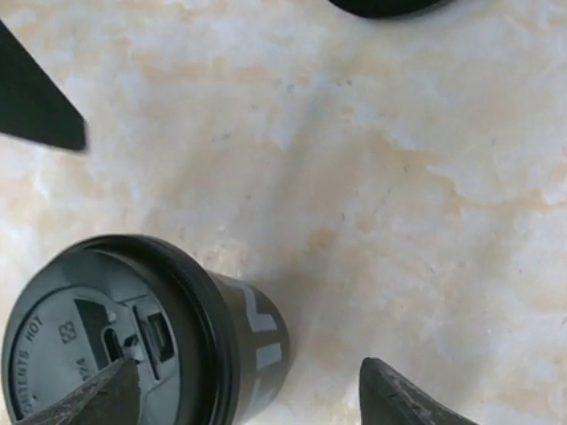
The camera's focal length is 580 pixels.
Test item: indicate whether the black lid at (101, 311) is located left or right of the gripper. Reply in plain English.
Measured against the claw, the black lid at (101, 311) lies left.
How far in the gripper's pointing direction does the black lid at (101, 311) lie beyond the fingertips? Use millimetres. Reply in plain English.
Ignoring sideways offset, the black lid at (101, 311) is ahead of the fingertips along the approach axis by 31 mm.
